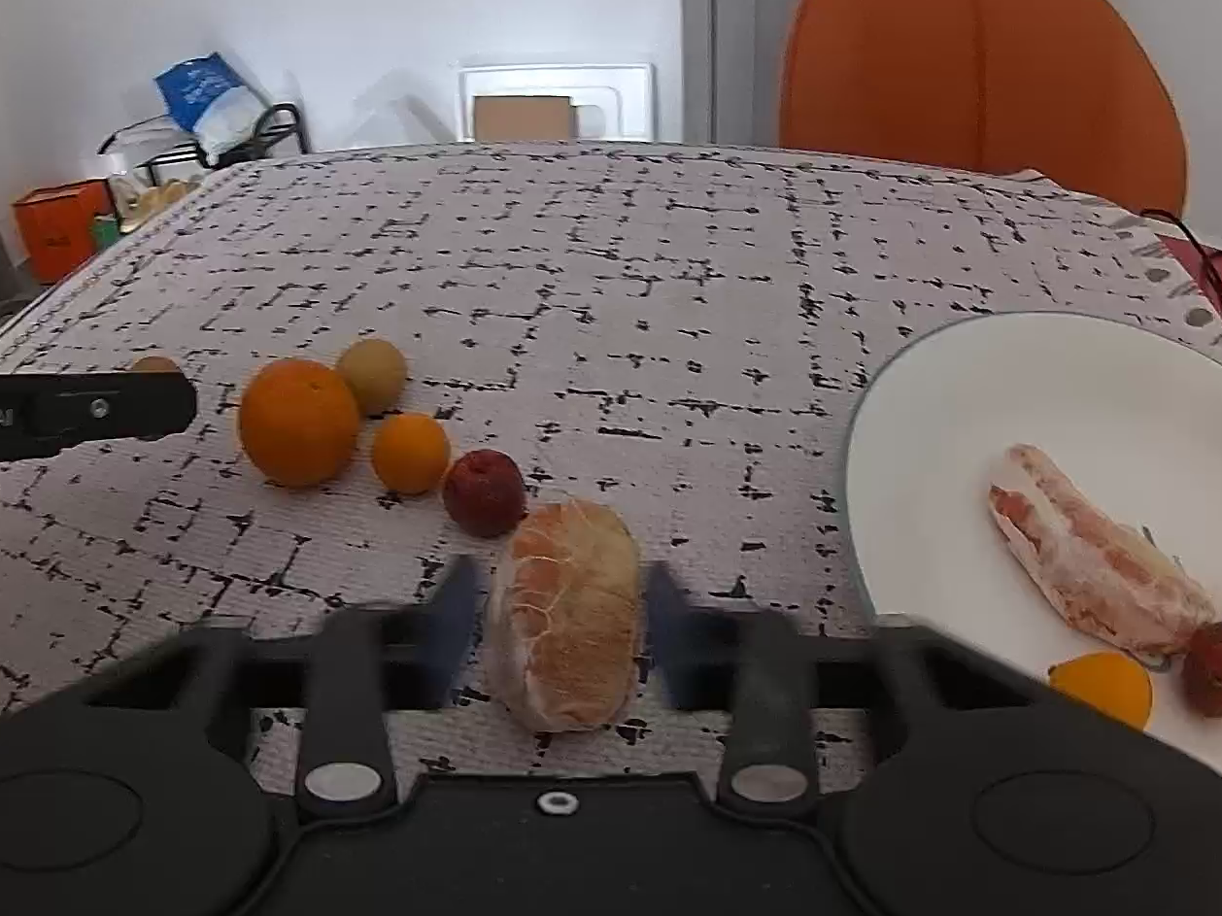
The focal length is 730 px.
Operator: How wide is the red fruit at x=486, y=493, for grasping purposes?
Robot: 23mm
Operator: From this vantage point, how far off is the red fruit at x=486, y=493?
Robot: 201mm
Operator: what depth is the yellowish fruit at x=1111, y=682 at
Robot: 120mm
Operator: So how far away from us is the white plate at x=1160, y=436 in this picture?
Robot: 188mm
